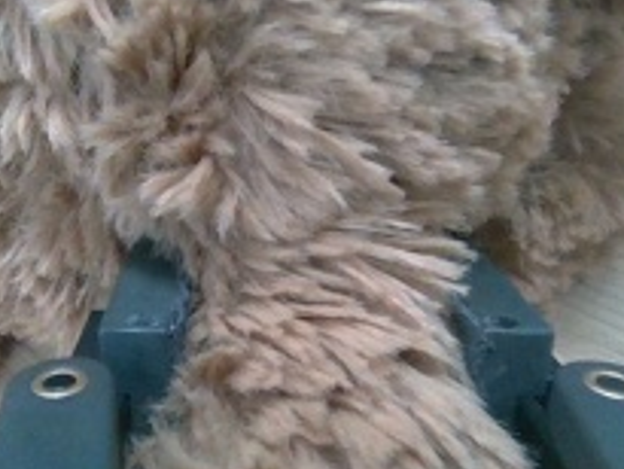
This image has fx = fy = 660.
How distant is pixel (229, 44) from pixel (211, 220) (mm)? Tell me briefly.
The distance of pixel (211, 220) from pixel (229, 44) is about 20 millimetres.
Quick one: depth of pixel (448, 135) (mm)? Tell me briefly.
Measured from the camera, pixel (448, 135) is 81 millimetres away.
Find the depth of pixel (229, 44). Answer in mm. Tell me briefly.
The z-distance from the camera to pixel (229, 44) is 73 millimetres.
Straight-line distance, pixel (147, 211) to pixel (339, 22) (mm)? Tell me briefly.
distance from pixel (147, 211) to pixel (339, 22) is roughly 31 millimetres
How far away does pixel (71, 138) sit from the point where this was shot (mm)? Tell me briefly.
The distance between the lens and pixel (71, 138) is 78 millimetres.
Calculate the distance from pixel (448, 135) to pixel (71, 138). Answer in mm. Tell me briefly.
A straight line from pixel (448, 135) to pixel (71, 138) would be 45 millimetres long.
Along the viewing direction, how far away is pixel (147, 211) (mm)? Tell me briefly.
From the lens, pixel (147, 211) is about 79 millimetres away.
